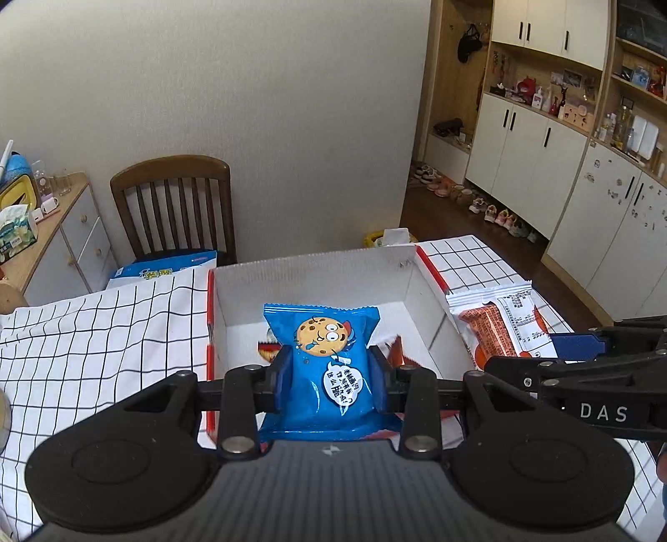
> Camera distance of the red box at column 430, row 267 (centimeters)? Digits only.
38.1
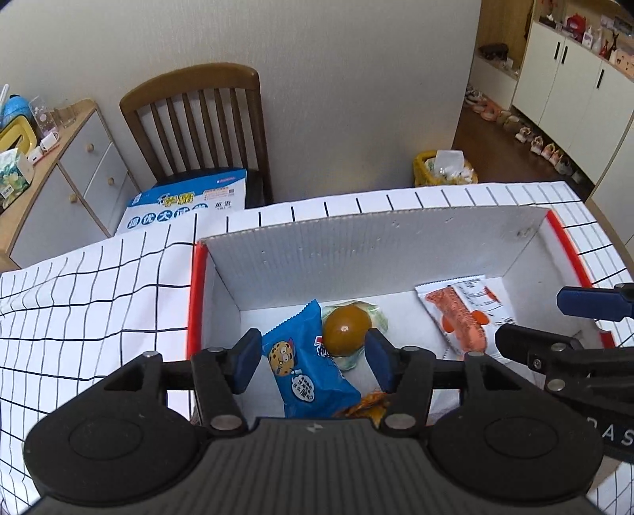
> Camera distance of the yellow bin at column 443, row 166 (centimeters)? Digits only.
101.9
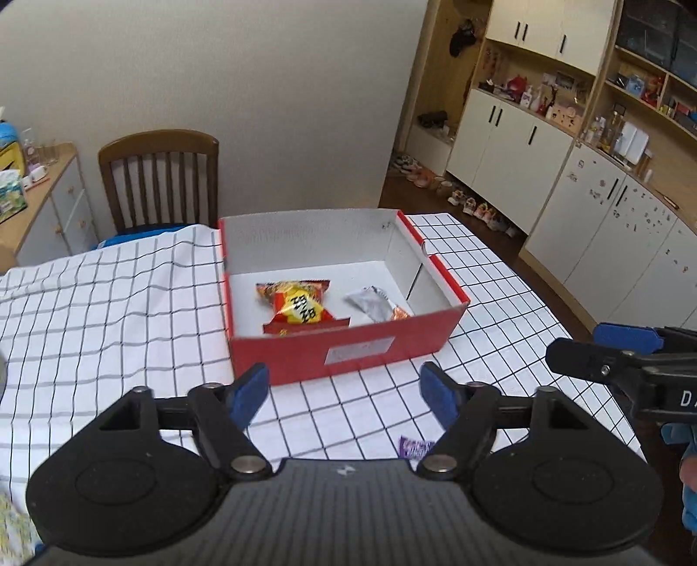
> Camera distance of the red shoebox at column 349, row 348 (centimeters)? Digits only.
34.6
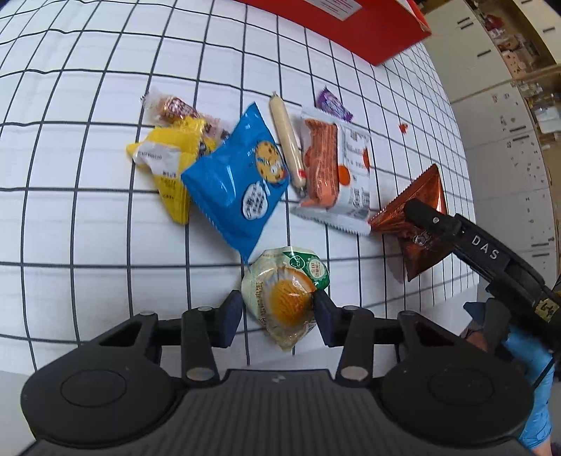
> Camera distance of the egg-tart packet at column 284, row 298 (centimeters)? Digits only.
13.6
